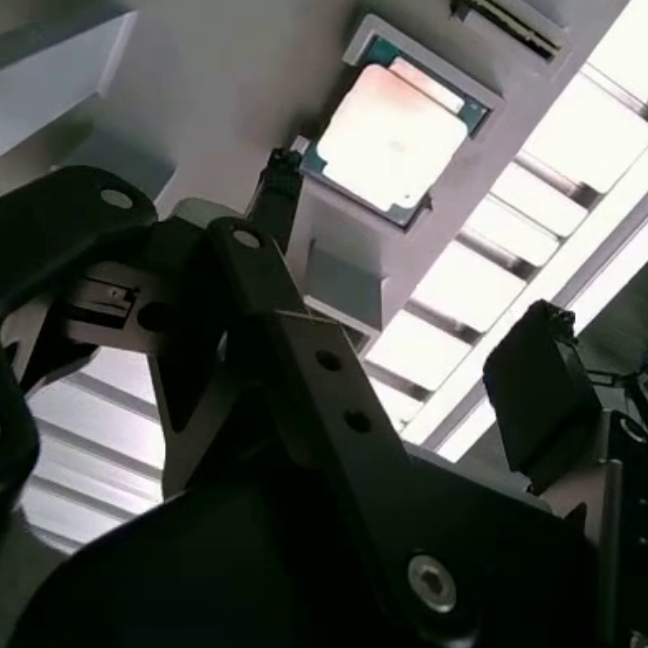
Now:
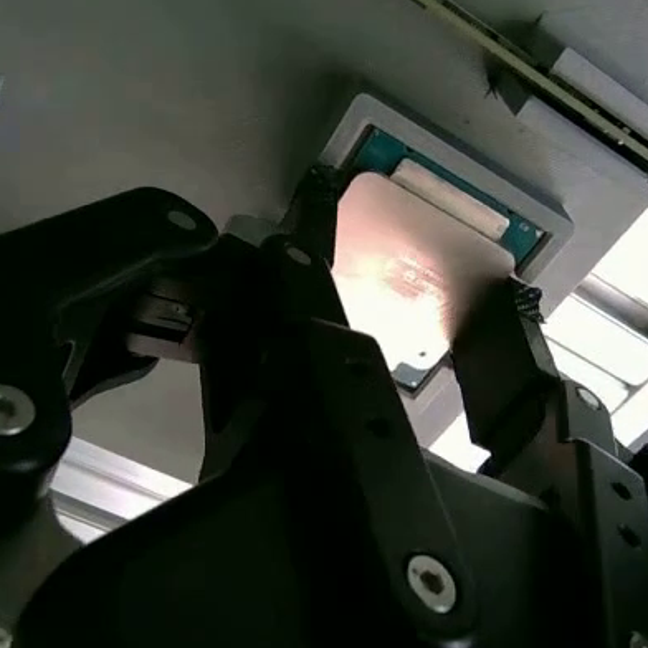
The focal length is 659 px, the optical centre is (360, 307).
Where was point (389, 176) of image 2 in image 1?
[387, 67]
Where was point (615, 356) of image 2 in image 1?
[547, 213]
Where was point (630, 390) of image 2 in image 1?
[560, 242]
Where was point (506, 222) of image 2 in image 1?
[462, 102]
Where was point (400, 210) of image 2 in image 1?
[395, 89]
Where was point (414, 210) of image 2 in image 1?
[403, 89]
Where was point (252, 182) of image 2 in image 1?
[298, 79]
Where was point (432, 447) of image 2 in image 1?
[420, 285]
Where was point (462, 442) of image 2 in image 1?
[442, 282]
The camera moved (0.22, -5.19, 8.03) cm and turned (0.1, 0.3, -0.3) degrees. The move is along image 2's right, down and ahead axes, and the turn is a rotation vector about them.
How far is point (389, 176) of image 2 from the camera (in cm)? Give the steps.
In image 1: (387, 67)
Lens distortion: small
Without the rotation = (387, 67) rotated by (-0.1, -0.3, 0.3) degrees = (385, 68)
Shift in y = 68 - 176 = -108 px
Pixels from centre = 68 - 307 = -239 px
Depth = (focal length * move down - pixels from centre * move ahead) / shift = (659 * (-5.19) - (-239) * 8.03) / (-108) = (-3420.21 - (-1919.17)) / (-108) = -1501.04 / (-108) = 13.9 cm
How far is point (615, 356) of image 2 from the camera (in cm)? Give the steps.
In image 1: (547, 213)
Lens distortion: small
Without the rotation = (547, 213) rotated by (-0.1, -0.3, 0.3) degrees = (544, 215)
Shift in y = 215 - 356 = -141 px
Pixels from centre = 215 - 307 = -92 px
Depth = (focal length * move down - pixels from centre * move ahead) / shift = (659 * (-5.19) - (-92) * 8.03) / (-141) = (-3420.21 - (-738.76)) / (-141) = -2681.45 / (-141) = 19.0 cm
